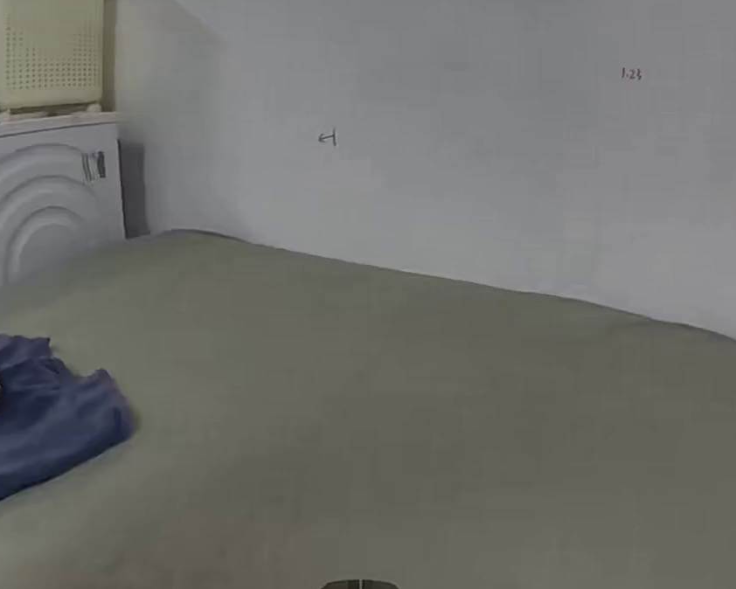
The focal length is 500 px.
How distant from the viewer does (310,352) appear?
0.614m

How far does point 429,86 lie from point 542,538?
0.914m

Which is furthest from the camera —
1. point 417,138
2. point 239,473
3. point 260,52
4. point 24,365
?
point 260,52

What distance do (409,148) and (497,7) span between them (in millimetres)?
357

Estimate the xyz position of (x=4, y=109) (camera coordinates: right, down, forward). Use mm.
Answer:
(-916, -511, 1009)

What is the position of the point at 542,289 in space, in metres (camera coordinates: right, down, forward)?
(0.364, -0.017, 1.004)

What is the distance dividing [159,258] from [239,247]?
7.75 inches

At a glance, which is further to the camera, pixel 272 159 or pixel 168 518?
pixel 272 159

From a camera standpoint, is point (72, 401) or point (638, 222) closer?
point (72, 401)

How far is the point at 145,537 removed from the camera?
303mm

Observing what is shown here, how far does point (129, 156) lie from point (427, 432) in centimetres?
134.6

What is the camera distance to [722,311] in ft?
2.790

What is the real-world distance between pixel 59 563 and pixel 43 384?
0.816 ft

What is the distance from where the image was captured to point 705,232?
835mm

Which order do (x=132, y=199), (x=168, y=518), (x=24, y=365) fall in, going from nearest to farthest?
(x=168, y=518), (x=24, y=365), (x=132, y=199)

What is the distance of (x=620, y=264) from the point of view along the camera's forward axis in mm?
923

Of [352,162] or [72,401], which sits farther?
[352,162]

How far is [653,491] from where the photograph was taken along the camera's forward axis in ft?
1.218

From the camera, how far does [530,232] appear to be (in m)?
0.987

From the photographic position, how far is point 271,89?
1148 millimetres

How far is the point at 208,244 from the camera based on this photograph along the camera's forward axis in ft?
3.865

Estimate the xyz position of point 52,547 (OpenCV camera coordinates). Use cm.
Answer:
(-23.1, 17.4, 27.9)

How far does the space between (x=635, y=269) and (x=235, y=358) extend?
783 millimetres
